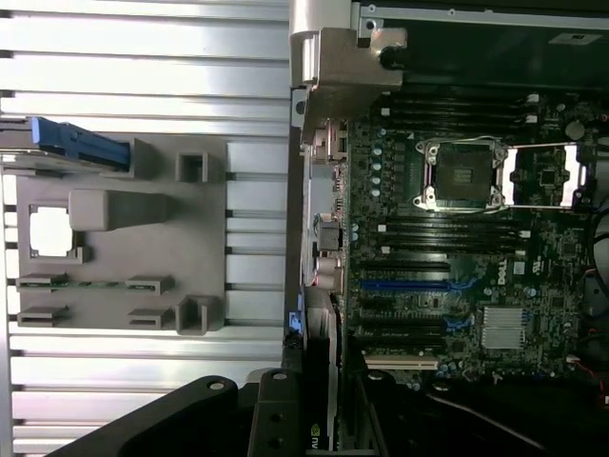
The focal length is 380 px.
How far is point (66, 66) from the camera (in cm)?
38.8
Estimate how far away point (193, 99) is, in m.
0.392
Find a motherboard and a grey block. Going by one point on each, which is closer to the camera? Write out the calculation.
Motherboard: pixel (463, 186), depth ≈ 38.5 cm
Grey block: pixel (96, 209), depth ≈ 25.5 cm
Comparison: 25.5 < 38.5
Closer to the camera: grey block
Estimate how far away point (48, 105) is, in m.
0.391
